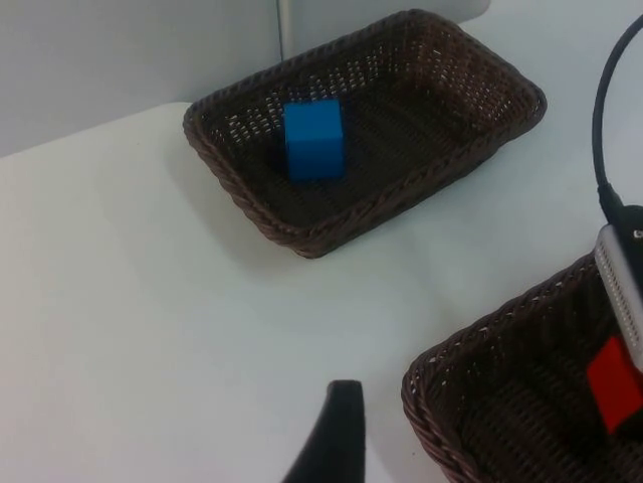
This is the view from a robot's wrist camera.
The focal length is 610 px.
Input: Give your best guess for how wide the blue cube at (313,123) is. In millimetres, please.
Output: 48 millimetres
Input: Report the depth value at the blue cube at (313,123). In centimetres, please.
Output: 54.0 centimetres
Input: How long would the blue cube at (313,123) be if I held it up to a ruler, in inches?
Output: 2.7 inches
